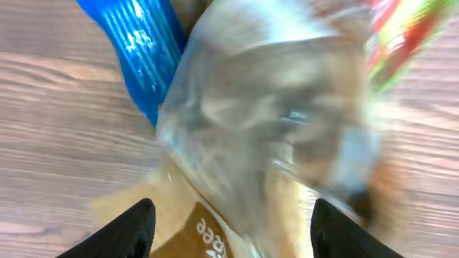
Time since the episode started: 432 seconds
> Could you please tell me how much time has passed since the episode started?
432 seconds
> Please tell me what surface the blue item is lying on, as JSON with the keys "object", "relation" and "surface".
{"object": "blue item", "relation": "on", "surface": "brown wood-grain surface"}
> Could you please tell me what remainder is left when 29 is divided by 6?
5
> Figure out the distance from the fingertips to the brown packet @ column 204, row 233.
2.4 in
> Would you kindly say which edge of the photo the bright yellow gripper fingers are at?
The bottom edge, but they're black, not yellow
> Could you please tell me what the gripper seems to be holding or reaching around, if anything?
A clear and tan packet, though a firm grip isn't certain
